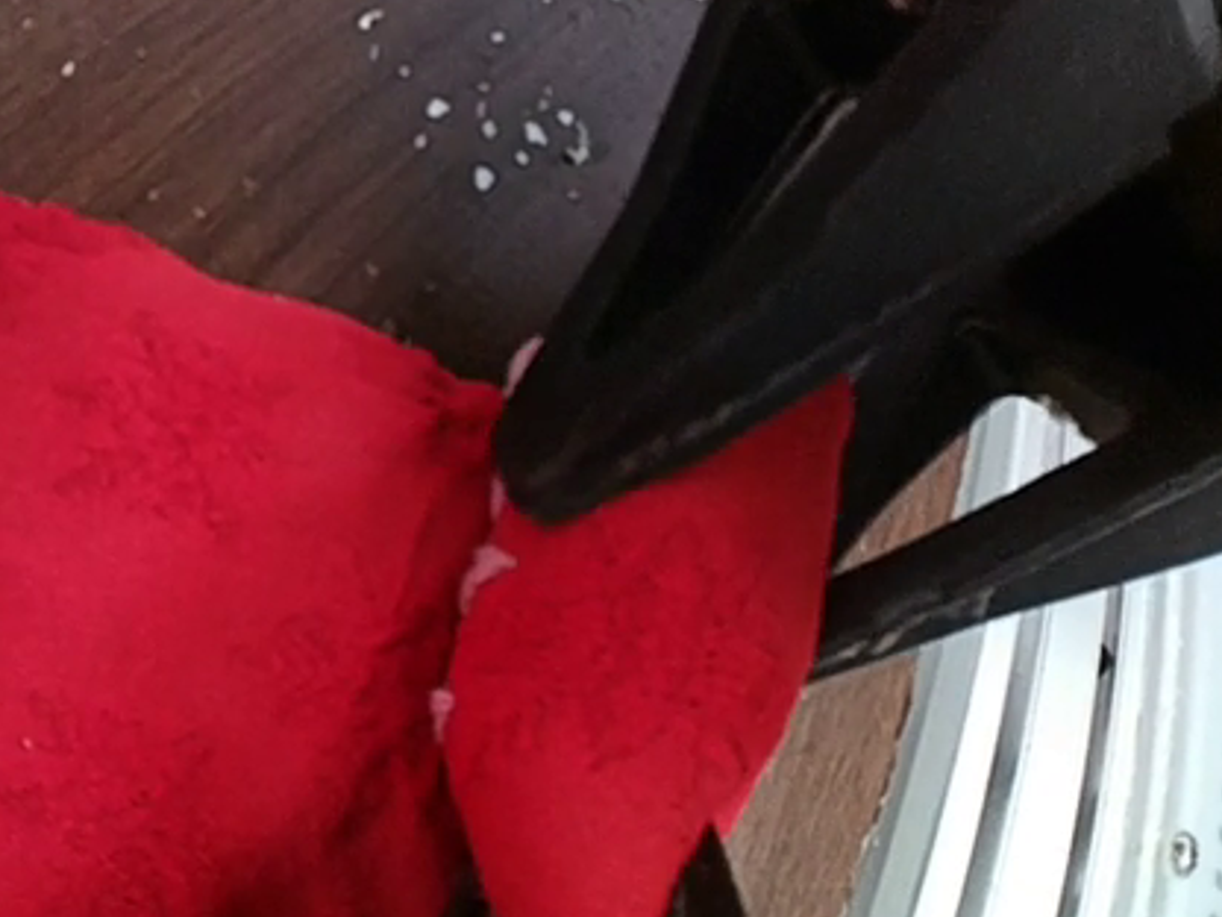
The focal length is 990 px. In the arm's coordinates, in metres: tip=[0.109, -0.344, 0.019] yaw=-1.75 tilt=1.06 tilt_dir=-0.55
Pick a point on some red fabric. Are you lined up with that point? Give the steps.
Red fabric: at (42, 568)
Where the gripper would land, going straight down: (592, 859)
Gap right in the picture ≈ -0.058 m
Gap up in the picture ≈ 0.022 m
Picture right, in the arm's axes = (cos(yaw), sin(yaw)) = (cos(-1.75), sin(-1.75)) = (-0.178, -0.984)
Picture up, in the arm's axes = (-sin(yaw), cos(yaw)) = (0.984, -0.178)
Move = gap right × picture right + gap up × picture up = -0.058 × (-0.178, -0.984) + 0.022 × (0.984, -0.178) = (0.032, 0.053) m
New position = tip + move = (0.109, -0.344) + (0.032, 0.053) = (0.141, -0.291) m
Length of the move = √(0.032² + 0.053²) = 0.062 m
Lined up (within 0.02 m)? 0.062 ≥ 0.02, so no
